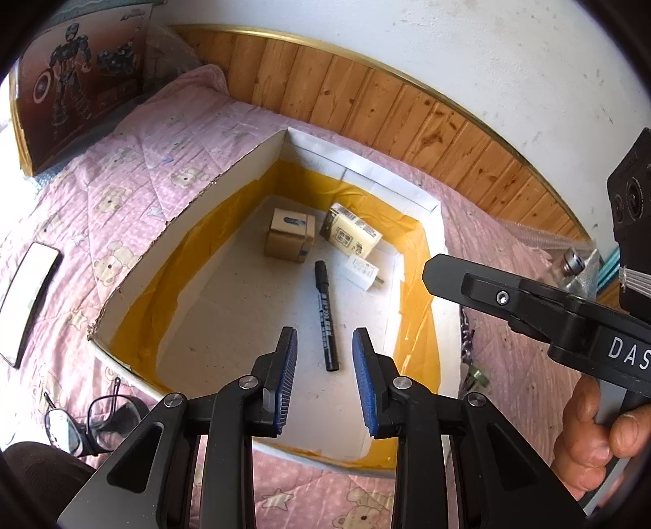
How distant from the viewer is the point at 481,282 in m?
0.09

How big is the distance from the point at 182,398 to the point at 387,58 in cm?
67.6

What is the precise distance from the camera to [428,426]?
55mm

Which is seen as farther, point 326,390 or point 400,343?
point 400,343

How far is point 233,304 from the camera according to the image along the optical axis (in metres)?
0.25

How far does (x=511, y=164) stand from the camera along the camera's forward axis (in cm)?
51.4

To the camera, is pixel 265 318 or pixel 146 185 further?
pixel 146 185

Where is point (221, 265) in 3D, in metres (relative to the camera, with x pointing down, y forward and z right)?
(-0.005, 0.274, -0.116)

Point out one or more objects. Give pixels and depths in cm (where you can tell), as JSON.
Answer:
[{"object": "cream tissue pack", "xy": [351, 234], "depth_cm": 31.5}, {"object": "phone", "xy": [29, 297]}, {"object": "small brown carton", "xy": [289, 238], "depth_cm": 27.6}, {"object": "white charger plug", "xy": [362, 275], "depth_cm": 30.8}, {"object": "black marker pen", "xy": [326, 318], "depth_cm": 26.7}, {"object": "open white cardboard box", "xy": [366, 167], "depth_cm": 28.7}]

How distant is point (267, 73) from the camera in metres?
0.50

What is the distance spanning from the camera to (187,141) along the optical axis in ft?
1.29

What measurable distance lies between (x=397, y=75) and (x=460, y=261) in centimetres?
58.9

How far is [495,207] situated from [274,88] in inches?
28.80

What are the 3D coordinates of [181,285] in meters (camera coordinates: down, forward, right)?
(0.014, 0.195, -0.123)

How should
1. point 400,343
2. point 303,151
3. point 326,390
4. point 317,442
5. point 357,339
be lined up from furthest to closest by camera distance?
point 303,151, point 400,343, point 326,390, point 317,442, point 357,339

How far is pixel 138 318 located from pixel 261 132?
479mm

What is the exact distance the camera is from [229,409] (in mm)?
63

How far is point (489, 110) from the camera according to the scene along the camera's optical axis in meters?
0.44
